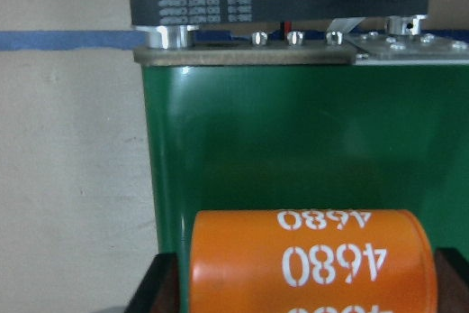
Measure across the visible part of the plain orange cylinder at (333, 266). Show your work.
Physical span ≈ 8.0 cm
Edges: (191, 266), (434, 266)
Span in the image = 434 − 191 = 243 px
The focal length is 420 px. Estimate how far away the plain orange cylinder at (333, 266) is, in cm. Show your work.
Distance = focal length × physical span ÷ span in the image = 420 × 8.0 ÷ 243 = 13.8 cm
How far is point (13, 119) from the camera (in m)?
0.224
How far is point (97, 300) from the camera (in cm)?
26.1
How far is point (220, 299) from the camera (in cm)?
13.2
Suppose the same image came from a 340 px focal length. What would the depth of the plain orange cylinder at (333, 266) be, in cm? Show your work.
Distance = focal length × physical span ÷ span in the image = 340 × 8.0 ÷ 243 = 11.2 cm
